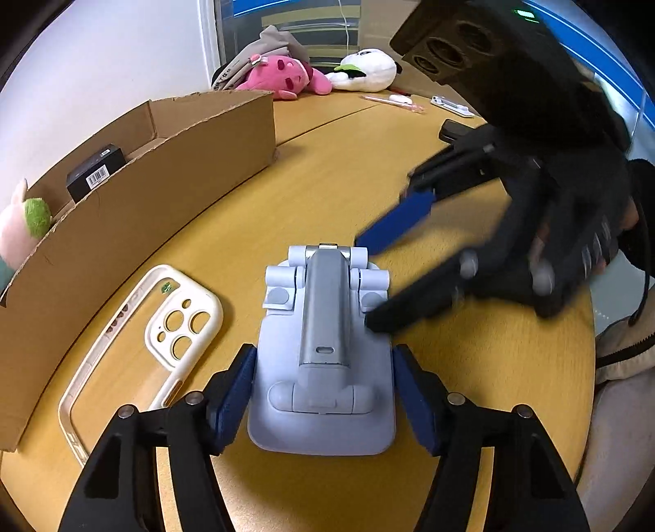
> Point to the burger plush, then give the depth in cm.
burger plush not visible
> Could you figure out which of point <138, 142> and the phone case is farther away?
point <138, 142>
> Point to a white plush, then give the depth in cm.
<366, 74>, 44.9 cm
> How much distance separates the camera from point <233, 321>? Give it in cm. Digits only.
14.0
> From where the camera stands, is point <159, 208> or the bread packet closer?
not in view
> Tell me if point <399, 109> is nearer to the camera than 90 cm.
yes
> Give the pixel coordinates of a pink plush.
<286, 78>
